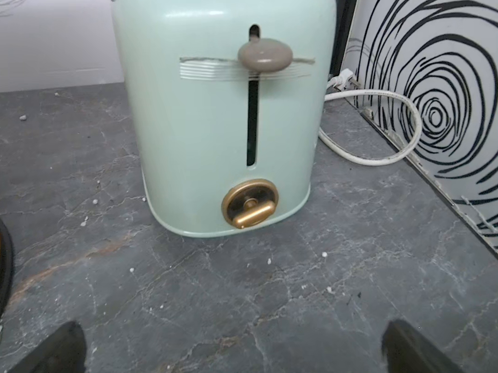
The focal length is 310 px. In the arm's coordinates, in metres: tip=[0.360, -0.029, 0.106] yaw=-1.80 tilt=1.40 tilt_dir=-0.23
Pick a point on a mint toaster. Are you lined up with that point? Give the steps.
Mint toaster: at (224, 100)
Going straight down, the gripper lands: below the image
Gap right in the image ~ -0.008 m
Gap up in the image ~ 0.102 m
Image right, in the arm's axes = (cos(yaw), sin(yaw)) = (cos(-1.80), sin(-1.80)) = (-0.227, -0.974)
Image up, in the arm's axes = (-sin(yaw), cos(yaw)) = (0.974, -0.227)
Move = gap right * image right + gap up * image up = -0.008 * (-0.227, -0.974) + 0.102 * (0.974, -0.227) = (0.101, -0.015) m
Goal = tip + move = (0.360, -0.029) + (0.101, -0.015) = (0.461, -0.044) m
Length of the move = sqrt(0.101**2 + (-0.015)**2) = 0.102 m
Lined up (within 0.02 m)? 0.102 >= 0.02, so no
